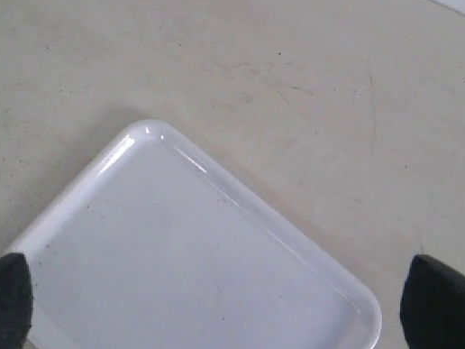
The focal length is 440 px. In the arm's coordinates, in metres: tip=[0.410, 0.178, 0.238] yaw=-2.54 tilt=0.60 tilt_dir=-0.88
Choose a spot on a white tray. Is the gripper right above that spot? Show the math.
White tray: pixel (179, 290)
Going straight down, the gripper lands at: (232, 278)
Error right in the picture ≈ -0.041 m
Error up in the picture ≈ -0.010 m
Picture right, in the arm's axes = (cos(yaw), sin(yaw)) = (cos(-2.54), sin(-2.54)) = (-0.824, -0.566)
Picture up, in the arm's axes = (-sin(yaw), cos(yaw)) = (0.566, -0.824)
Move = error right × picture right + error up × picture up = -0.041 × (-0.824, -0.566) + (-0.010) × (0.566, -0.824) = (0.028, 0.031) m
Target = tip + move = (0.410, 0.178) + (0.028, 0.031) = (0.438, 0.209) m
Distance to move = √(0.028² + 0.031²) = 0.042 m
Lined up (within 0.02 m)? 0.042 ≥ 0.02, so no
